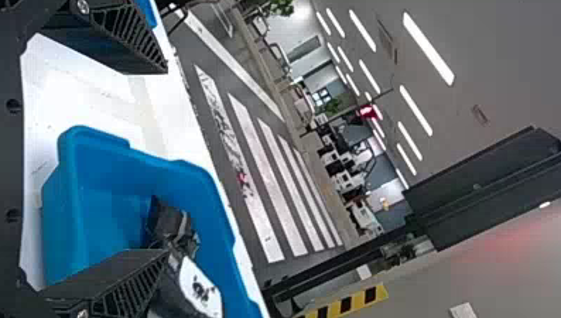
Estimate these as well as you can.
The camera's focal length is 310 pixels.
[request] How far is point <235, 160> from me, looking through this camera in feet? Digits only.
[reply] 10.1
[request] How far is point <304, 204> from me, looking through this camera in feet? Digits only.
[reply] 16.3
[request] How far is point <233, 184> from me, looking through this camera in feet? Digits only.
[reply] 9.0
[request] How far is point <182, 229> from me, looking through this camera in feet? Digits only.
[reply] 1.3
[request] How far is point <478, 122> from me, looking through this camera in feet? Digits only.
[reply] 13.4
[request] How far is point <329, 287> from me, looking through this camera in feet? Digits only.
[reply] 12.9
